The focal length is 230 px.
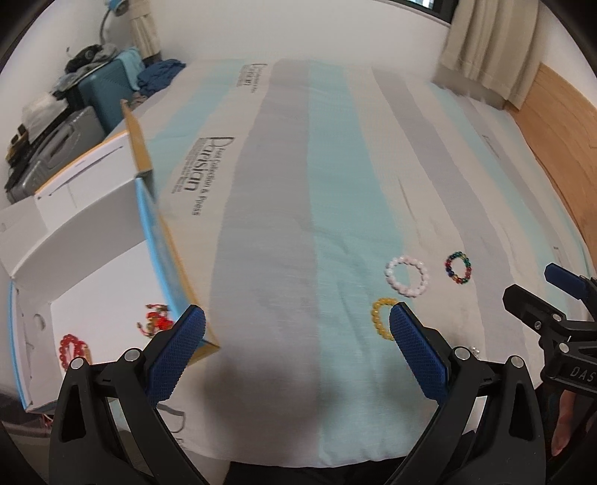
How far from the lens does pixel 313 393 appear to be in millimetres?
239

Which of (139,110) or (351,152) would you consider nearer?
(351,152)

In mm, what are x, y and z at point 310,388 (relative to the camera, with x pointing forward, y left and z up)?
(242, -17, -176)

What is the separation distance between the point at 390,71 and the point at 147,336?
4.346 ft

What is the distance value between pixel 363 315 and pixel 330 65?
1046mm

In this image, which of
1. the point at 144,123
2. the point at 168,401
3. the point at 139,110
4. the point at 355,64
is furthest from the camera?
the point at 355,64

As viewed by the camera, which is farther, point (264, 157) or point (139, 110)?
point (139, 110)

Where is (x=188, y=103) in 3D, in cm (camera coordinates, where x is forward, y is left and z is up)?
(62.4, 37.5, 49.2)

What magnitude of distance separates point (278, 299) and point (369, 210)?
0.730 ft

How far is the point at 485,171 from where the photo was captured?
524 millimetres

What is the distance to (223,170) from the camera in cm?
43.6

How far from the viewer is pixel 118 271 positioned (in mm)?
298

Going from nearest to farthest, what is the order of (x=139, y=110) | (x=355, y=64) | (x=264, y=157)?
(x=264, y=157)
(x=139, y=110)
(x=355, y=64)

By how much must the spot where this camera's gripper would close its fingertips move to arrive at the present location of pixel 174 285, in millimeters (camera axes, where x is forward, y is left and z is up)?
(76, 123, -6)

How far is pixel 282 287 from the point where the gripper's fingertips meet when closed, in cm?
18.1

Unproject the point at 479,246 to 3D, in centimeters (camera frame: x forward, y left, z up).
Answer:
(36.5, -37.7, -0.1)

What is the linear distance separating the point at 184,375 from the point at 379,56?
1343 millimetres

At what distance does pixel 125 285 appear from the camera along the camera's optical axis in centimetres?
28.8

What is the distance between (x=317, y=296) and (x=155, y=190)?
0.381m

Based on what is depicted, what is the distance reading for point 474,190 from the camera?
463mm

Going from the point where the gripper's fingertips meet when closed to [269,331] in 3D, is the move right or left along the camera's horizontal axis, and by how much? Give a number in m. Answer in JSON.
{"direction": "left", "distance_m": 0.034}

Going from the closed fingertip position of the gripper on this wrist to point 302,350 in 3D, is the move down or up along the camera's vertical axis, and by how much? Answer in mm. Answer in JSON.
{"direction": "down", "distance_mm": 97}

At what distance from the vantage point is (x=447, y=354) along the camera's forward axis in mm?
64

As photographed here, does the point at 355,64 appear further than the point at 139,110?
Yes

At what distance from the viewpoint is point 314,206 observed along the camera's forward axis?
390 mm

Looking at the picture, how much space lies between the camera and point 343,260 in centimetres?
33.6

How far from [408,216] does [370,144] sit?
238mm
